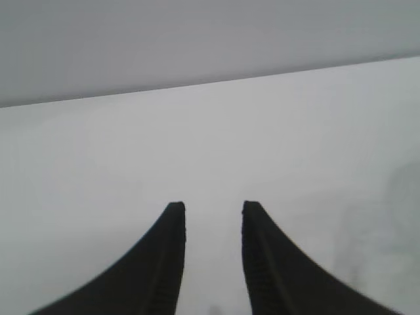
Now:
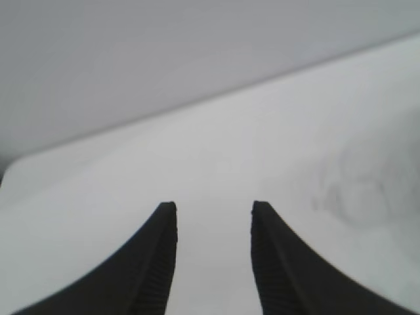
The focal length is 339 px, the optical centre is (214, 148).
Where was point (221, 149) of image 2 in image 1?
[172, 182]
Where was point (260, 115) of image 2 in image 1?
[243, 144]
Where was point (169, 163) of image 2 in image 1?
[77, 191]
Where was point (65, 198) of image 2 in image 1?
out of view
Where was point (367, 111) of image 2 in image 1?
[405, 167]
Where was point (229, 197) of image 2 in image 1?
hidden
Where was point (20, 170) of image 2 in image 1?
out of view
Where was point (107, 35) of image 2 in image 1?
out of view
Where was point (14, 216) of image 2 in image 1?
out of view
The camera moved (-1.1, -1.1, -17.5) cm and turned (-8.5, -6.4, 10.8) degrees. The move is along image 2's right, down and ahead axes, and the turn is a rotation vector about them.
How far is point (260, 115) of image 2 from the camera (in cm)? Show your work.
In image 1: (243, 144)
Lens distortion: small
Corrected for the turn = (243, 144) rotated by (8.5, 6.4, -10.8) degrees = (276, 84)
Shift in y = 84 - 115 = -31 px
Pixels from centre = 84 - 148 = -64 px
Depth = (focal length * move down - pixels from centre * move ahead) / shift = (339 * (-1.1) - (-64) * (-17.5)) / (-31) = (-372.9 - 1120) / (-31) = -1492.9 / (-31) = 48.2 cm
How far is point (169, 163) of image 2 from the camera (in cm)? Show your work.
In image 1: (77, 191)
Lens distortion: small
Corrected for the turn = (77, 191) rotated by (8.5, 6.4, -10.8) degrees = (126, 160)
Shift in x = 126 - 169 = -43 px
Pixels from centre = 126 - 214 = -88 px
Depth = (focal length * move right - pixels from centre * move ahead) / shift = (339 * (-1.1) - (-88) * (-17.5)) / (-43) = (-372.9 - 1540) / (-43) = -1912.9 / (-43) = 44.5 cm
